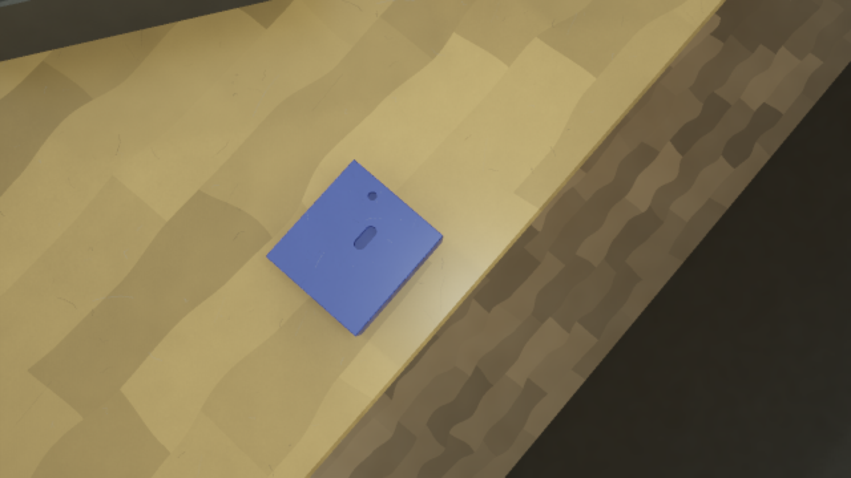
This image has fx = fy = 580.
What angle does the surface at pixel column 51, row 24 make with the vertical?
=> Approximately 0 deg
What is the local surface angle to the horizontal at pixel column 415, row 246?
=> Approximately 0 deg
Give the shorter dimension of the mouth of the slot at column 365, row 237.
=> Approximately 6mm
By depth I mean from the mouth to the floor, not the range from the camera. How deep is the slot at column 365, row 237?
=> Approximately 4mm
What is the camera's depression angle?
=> Approximately 83 deg
